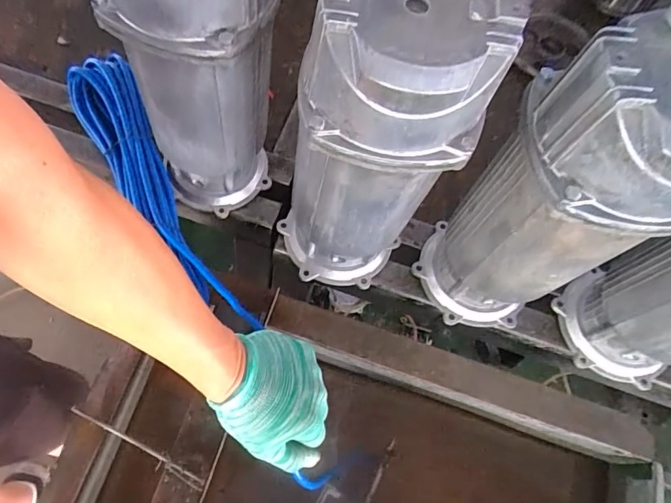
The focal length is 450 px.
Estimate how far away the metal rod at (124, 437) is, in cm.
45.6
